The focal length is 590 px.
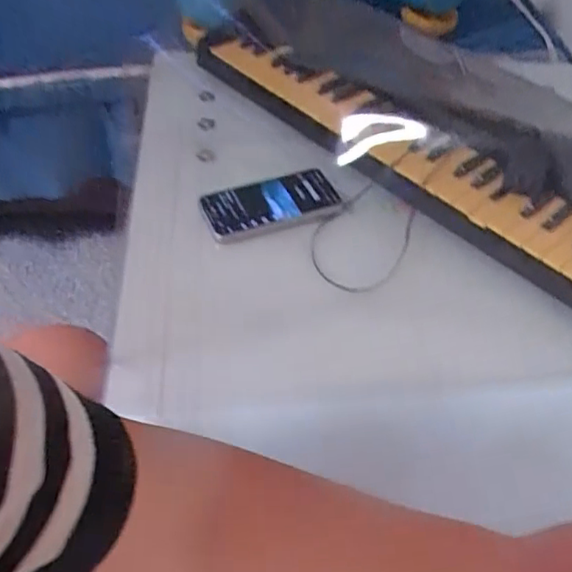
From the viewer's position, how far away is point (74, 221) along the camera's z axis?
3.834 feet

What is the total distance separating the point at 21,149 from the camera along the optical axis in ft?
3.392

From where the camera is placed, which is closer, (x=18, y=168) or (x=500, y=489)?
(x=500, y=489)

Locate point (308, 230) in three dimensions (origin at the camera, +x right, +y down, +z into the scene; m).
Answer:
(0.027, -0.064, 0.686)

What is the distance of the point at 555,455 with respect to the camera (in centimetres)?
57.0

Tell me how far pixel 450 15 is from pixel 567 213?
1.951 ft

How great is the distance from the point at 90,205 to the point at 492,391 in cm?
85.9

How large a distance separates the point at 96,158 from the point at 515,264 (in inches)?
28.78

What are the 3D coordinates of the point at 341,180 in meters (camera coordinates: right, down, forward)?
(0.068, -0.129, 0.723)

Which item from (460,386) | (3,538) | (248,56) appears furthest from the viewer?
(248,56)

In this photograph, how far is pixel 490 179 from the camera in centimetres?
70.0

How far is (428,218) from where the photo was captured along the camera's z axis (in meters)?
0.689

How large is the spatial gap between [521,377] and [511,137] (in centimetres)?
30.0

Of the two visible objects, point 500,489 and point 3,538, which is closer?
point 3,538

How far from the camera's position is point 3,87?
0.904 meters

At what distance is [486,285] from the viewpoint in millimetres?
609

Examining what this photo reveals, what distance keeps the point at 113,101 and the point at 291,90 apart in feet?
0.989

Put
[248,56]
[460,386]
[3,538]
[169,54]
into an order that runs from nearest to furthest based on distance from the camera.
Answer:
1. [3,538]
2. [460,386]
3. [248,56]
4. [169,54]

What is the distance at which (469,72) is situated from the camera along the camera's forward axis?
2.790 feet

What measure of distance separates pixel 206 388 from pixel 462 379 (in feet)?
0.795

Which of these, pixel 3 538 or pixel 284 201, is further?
pixel 284 201

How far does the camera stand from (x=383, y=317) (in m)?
0.597

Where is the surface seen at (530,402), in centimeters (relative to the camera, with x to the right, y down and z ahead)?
(23.5, 11.2, 56.3)
